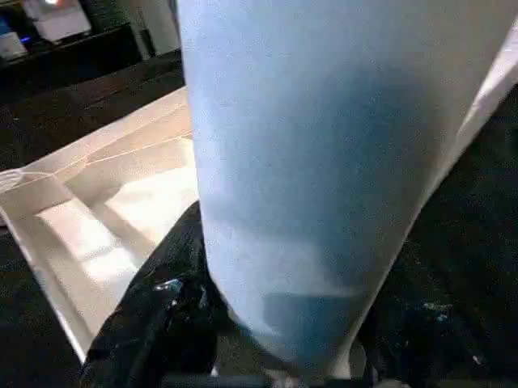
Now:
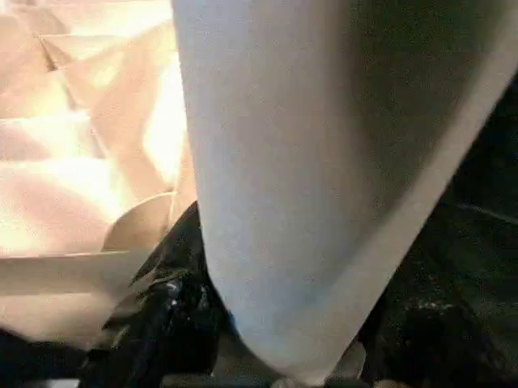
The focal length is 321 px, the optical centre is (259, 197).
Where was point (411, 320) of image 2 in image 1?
on the gripper
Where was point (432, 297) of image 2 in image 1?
on the gripper
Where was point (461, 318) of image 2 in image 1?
on the gripper
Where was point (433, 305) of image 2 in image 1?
on the gripper
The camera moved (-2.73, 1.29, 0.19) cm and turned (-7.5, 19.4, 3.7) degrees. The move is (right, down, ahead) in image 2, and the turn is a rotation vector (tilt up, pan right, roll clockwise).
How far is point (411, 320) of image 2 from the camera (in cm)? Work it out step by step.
In image 1: it moves with the camera, so can't triangulate
Depth ~ 6.5 cm
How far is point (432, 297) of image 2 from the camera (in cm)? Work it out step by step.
In image 1: it moves with the camera, so can't triangulate
Depth ~ 6.6 cm
